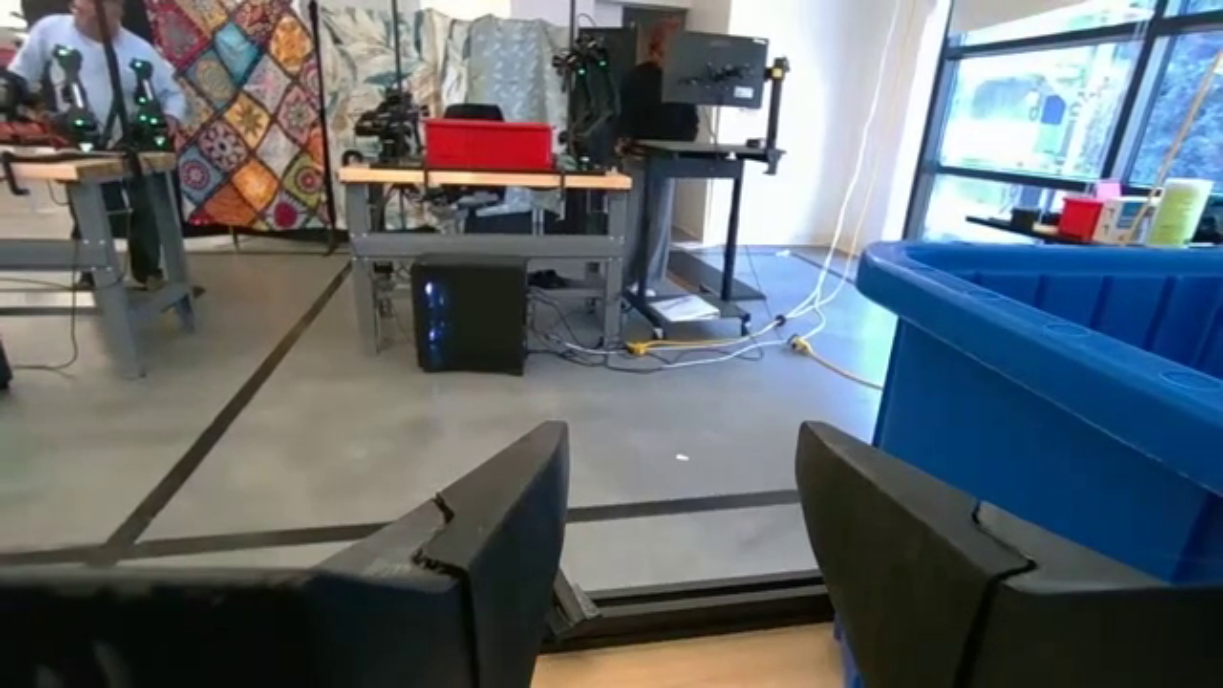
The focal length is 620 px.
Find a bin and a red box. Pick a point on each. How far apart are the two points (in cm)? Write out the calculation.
Bin: at (1051, 408), depth ≈ 17.3 cm
Red box: at (469, 144), depth ≈ 261.5 cm
Offset in the image plane ≈ 116.5 cm
Depth offset = 261.5 − 17.3 = 244.2 cm
Straight-line distance = √(offset in the image plane² + depth offset²) = √(116.5² + 244.2²) = 270.6 cm
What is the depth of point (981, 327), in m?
0.185
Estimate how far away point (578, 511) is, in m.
1.807
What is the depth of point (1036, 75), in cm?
420.6
